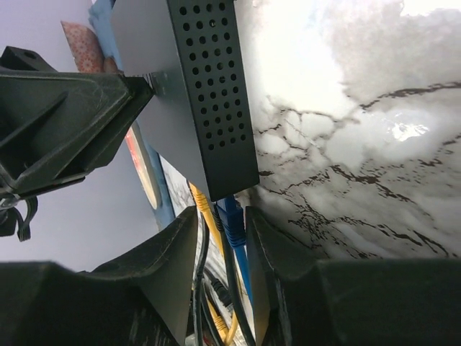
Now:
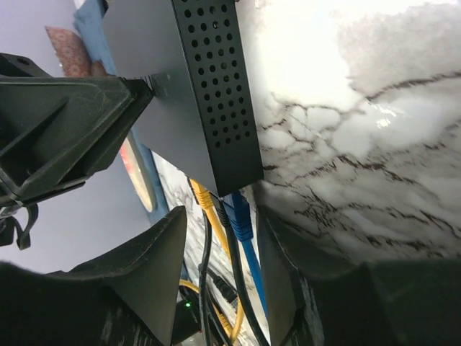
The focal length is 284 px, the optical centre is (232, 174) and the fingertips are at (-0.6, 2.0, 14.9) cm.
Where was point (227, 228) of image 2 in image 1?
[221, 232]
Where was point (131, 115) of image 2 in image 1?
[130, 113]
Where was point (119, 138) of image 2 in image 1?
[119, 135]
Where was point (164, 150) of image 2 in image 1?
[164, 149]
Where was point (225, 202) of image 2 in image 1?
[219, 206]
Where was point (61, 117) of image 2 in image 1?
[60, 112]
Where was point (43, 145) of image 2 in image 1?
[42, 140]
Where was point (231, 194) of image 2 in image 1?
[225, 198]
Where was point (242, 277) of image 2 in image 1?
[236, 281]
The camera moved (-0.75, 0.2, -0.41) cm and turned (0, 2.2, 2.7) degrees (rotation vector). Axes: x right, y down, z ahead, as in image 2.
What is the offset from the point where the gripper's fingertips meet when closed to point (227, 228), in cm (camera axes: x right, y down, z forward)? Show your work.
In image 1: (221, 232)
Lens distortion: small
Without the rotation = (221, 232) rotated by (0, -2.2, -2.7) degrees = (213, 233)
Shift in x = 213 - 227 = -14 px
Pixels from centre = 213 - 232 = -19 px
Depth = (focal length * move right - pixels from centre * move ahead) / shift = (284 * (-0.75) - (-19) * (-0.41)) / (-14) = (-213 - 7.79) / (-14) = -220.79 / (-14) = 15.8 cm
Right of the camera = (x - centre x) * depth / focal length = (227 - 232) * 15.8 / 284 = -0.3 cm
Down from the camera = (y - centre y) * depth / focal length = (228 - 174) * 15.8 / 284 = 3.0 cm
From the fingertips = (right, down, depth) - fingertips = (-0.3, 3.0, 15.8) - (-0.6, 2.0, 14.9) = (0.3, 1.0, 0.9) cm
Would closing now pinch that exact spot? maybe
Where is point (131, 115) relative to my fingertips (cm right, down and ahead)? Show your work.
In image 1: (130, 113)
Lens distortion: small
Without the rotation = (130, 113) rotated by (0, -2.2, -2.7) degrees = (115, 117)
Shift in x = 115 - 131 = -16 px
Pixels from centre = 115 - 232 = -117 px
Depth = (focal length * move right - pixels from centre * move ahead) / shift = (284 * (-0.75) - (-117) * (-0.41)) / (-16) = (-213 - 47.97) / (-16) = -260.97 / (-16) = 16.3 cm
Right of the camera = (x - centre x) * depth / focal length = (131 - 232) * 16.3 / 284 = -5.8 cm
Down from the camera = (y - centre y) * depth / focal length = (115 - 174) * 16.3 / 284 = -3.4 cm
From the fingertips = (right, down, depth) - fingertips = (-5.8, -3.4, 16.3) - (-0.6, 2.0, 14.9) = (-5.2, -5.4, 1.4) cm
Would closing now pinch that exact spot? no
